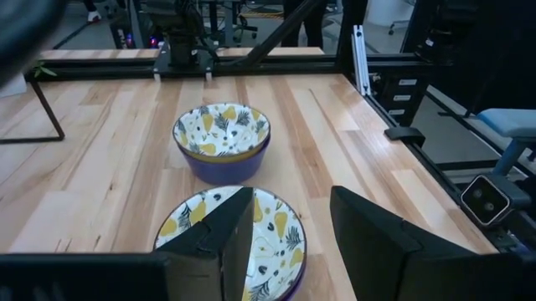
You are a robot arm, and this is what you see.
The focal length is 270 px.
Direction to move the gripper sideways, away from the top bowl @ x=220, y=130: right.
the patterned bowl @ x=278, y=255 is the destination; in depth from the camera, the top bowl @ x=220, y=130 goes closer
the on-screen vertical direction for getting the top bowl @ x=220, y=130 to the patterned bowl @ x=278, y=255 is down
